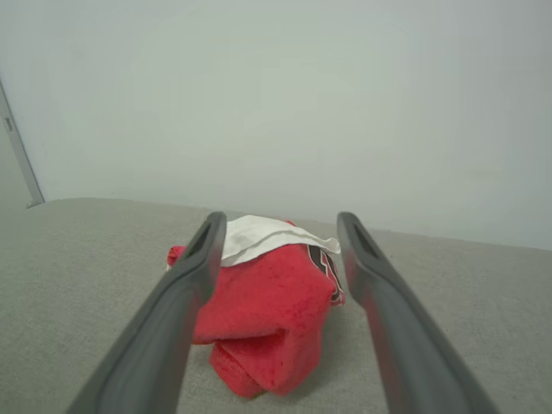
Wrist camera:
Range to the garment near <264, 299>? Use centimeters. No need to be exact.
19 centimeters.
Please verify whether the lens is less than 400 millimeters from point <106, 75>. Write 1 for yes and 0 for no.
0
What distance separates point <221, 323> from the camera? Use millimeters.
201 millimeters.
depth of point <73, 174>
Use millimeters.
843 millimeters.
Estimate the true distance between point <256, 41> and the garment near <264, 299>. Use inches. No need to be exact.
21 inches.
